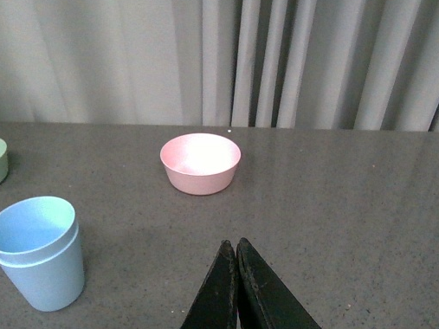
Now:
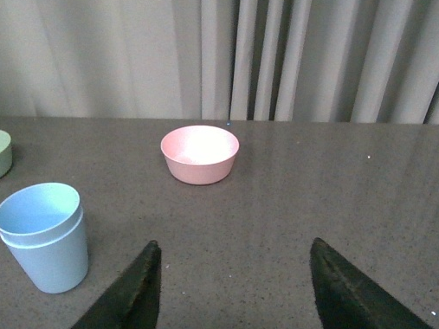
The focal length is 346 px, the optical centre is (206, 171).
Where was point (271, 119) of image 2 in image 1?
[273, 126]
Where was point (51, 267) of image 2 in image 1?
[45, 286]
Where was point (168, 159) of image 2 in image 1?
[167, 169]
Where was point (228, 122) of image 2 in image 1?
[229, 129]
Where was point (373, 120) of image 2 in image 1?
[377, 128]
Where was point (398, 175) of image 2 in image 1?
[404, 185]
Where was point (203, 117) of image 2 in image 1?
[204, 123]
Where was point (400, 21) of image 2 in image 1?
[406, 27]
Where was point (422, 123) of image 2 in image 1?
[428, 130]
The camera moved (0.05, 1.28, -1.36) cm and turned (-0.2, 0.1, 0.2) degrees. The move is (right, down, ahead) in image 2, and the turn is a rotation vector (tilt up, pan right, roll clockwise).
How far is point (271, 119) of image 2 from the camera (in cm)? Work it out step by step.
Same point in image 1: (273, 126)
Lens distortion: small
With the camera's turn undone = (273, 126) rotated by (0.2, -0.1, -0.2) degrees = (272, 125)
Shift in y = 125 - 119 = 6 px, too small to triangulate
Depth by eye ≈ 73.4 cm
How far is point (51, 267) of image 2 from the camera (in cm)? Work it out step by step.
Same point in image 1: (45, 286)
Lens distortion: small
With the camera's turn undone = (45, 286) rotated by (0.2, -0.1, -0.2) degrees = (45, 285)
Shift in y = 285 - 267 = 18 px
Pixels from centre = 285 - 171 = 114 px
Depth = (focal length · move down - pixels from centre · move ahead) / shift = (346 · 1.28 - 114 · (-1.36)) / 18 = (442.88 - (-155.04)) / 18 = 597.92 / 18 = 33.2 cm
